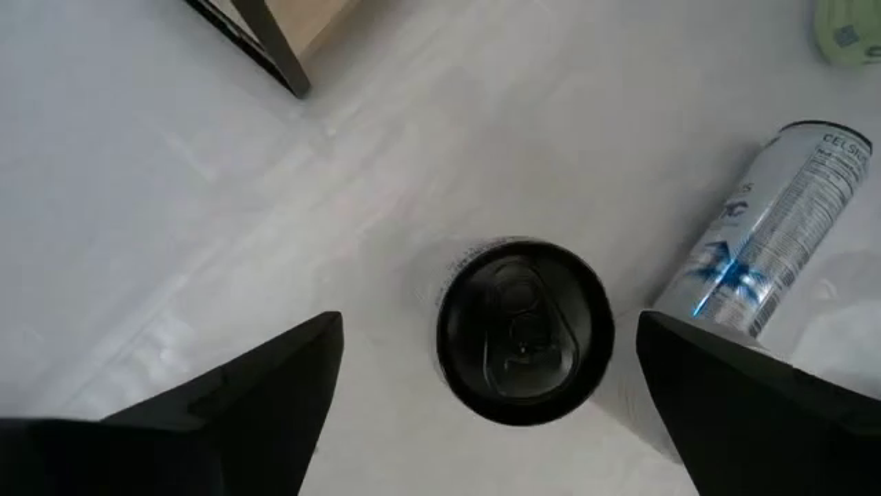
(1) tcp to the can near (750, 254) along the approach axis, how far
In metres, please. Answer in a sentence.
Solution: The remaining forward travel before the fingers are even with the can near (750, 254) is 0.146 m.
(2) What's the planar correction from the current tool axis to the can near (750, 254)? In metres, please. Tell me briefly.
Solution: You'd move 0.168 m to the right and 0.034 m down.
